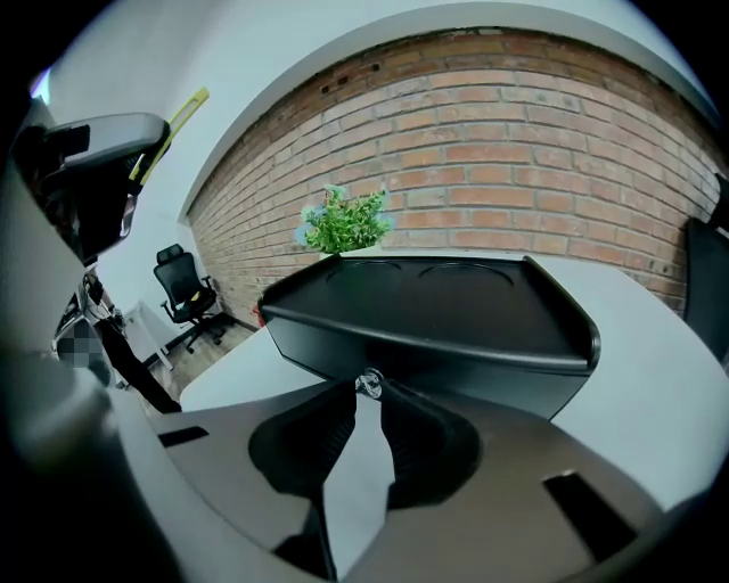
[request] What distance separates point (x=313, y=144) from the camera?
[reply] 53.2 cm
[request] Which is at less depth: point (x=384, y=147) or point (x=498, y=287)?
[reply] Point (x=498, y=287)
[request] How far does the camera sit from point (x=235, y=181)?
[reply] 84.9 cm
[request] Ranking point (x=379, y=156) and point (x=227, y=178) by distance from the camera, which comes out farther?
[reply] Point (x=227, y=178)
